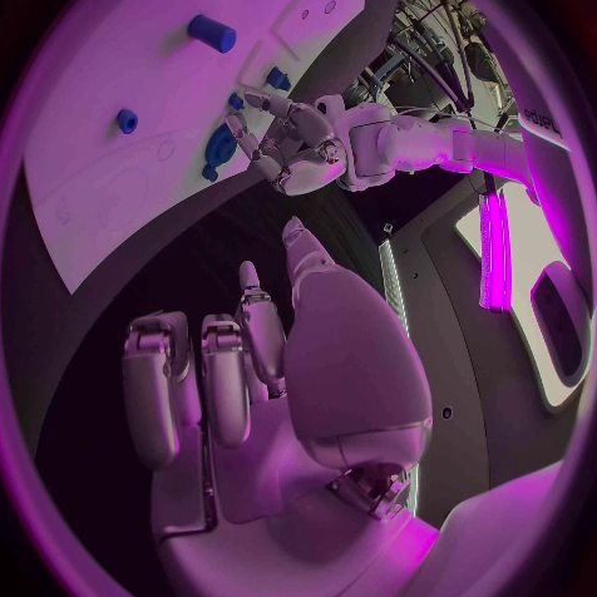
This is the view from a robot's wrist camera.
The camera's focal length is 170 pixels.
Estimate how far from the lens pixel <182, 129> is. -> I'd estimate 123mm.
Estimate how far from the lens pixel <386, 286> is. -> I'd estimate 2451mm.
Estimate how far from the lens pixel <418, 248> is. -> I'd estimate 2240mm.
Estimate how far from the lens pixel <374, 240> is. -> I'd estimate 2974mm.
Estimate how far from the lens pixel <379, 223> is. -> I'd estimate 2779mm.
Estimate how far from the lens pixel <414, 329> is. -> I'd estimate 1765mm.
